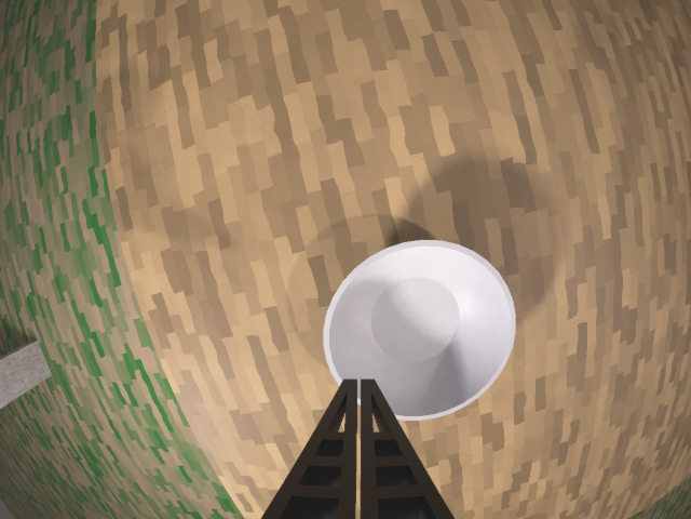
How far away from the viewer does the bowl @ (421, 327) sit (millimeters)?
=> About 191 millimeters
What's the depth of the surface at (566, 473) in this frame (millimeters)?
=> About 213 millimeters
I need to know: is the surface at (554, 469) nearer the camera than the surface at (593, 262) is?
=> No
